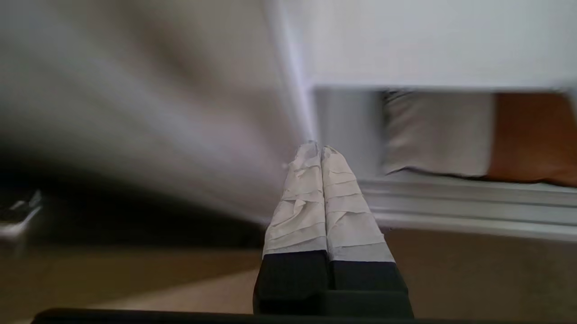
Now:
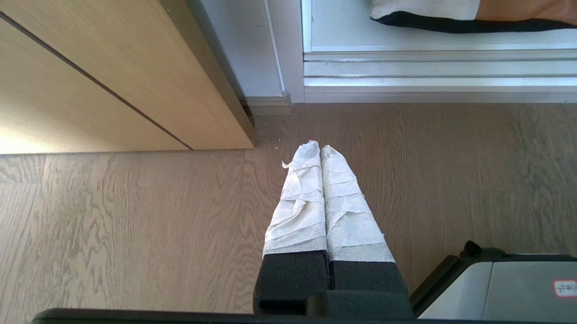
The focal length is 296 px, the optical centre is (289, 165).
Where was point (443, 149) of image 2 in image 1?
[455, 282]
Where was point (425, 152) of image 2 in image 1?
[436, 284]
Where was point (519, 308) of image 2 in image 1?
out of view
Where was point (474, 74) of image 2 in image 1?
[487, 215]
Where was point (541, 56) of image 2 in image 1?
[558, 201]
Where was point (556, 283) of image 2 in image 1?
out of view
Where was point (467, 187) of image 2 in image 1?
out of view
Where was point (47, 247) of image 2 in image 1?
out of view
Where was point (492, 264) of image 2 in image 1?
out of view
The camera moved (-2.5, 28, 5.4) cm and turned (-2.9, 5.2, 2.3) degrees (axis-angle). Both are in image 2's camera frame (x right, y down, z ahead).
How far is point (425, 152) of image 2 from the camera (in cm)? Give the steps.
Match in image 1: (436, 284)
Lens distortion: small
With the camera's turn undone = (436, 284) rotated by (2.9, -5.2, -2.3) degrees = (406, 258)
Disparity in y = 258 - 152 = 106 px
Pixels from centre = 258 - 165 = 93 px
Depth = (focal length × move down - pixels from centre × move ahead) / disparity = (296 × 28 - 93 × 5.4) / 106 = (8288 - 502.2) / 106 = 7785.8 / 106 = 73.5 cm
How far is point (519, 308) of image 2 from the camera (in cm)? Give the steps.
Match in image 1: out of view, so can't triangulate
Estimated depth ≈ 41.2 cm
